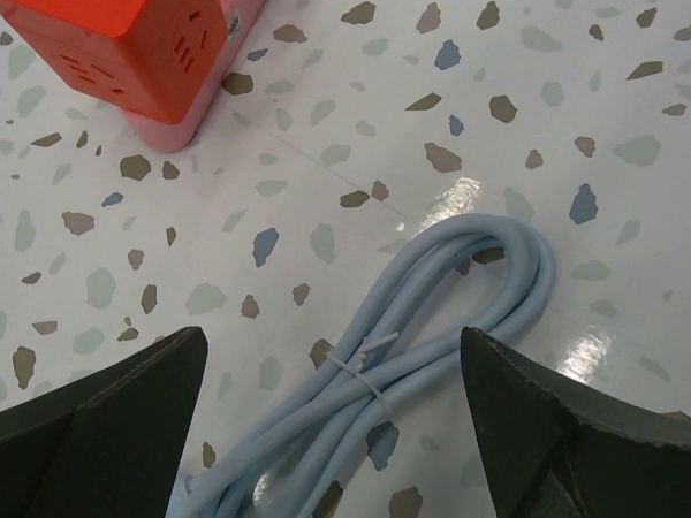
Q1. How much distance lies between point <230, 197> and point <571, 457>, point to point? Use mm. Leave out the unit.
A1. 190

Q2. how far is it point <227, 306> to point <111, 441>
Use mm. Leave out the unit.
A2. 119

Q3. Is point <230, 197> nearer to the point the photo was taken from than point <457, 295>?
A3. no

Q4. How far apart are point <320, 116> and point <326, 302> in real space, point to point? Use mm. Leave out the unit.
A4. 97

